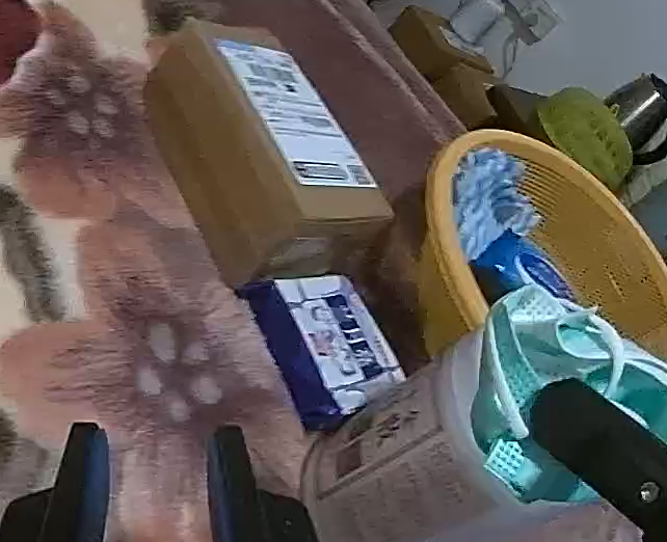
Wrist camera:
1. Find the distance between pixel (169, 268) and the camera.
Roughly 36 centimeters
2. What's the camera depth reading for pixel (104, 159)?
Roughly 38 centimeters
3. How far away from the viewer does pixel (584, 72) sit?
Roughly 157 centimeters
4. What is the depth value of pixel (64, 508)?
Roughly 8 centimeters
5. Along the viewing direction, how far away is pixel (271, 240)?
Roughly 37 centimeters
